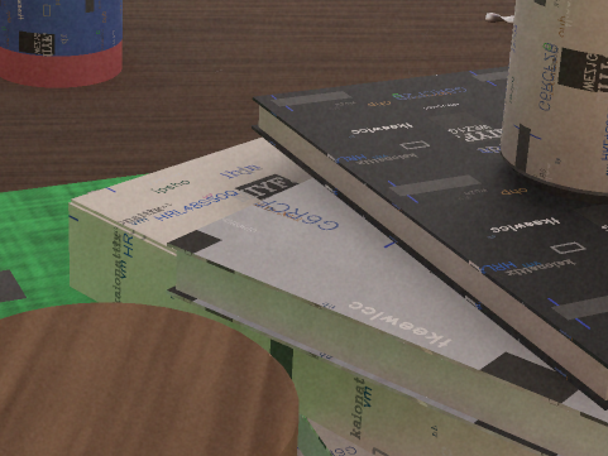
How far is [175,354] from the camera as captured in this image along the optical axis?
0.244 meters

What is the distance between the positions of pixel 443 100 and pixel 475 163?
0.171 feet

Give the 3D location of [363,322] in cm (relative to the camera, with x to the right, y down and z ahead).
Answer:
(1.4, 2.2, 33.5)

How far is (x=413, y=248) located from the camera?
0.370m

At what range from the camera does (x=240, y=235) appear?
0.375 meters

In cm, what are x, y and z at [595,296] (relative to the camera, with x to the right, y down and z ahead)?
(6.6, 1.5, 33.0)

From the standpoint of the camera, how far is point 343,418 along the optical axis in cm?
36.8

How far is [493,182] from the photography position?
0.389 metres

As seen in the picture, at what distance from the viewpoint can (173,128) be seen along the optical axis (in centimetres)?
61.0

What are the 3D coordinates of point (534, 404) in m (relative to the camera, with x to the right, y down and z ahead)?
(0.050, 0.038, 0.314)

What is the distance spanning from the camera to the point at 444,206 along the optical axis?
37.3 cm

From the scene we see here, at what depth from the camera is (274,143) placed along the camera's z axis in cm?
43.4

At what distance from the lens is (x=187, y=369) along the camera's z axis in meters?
0.240
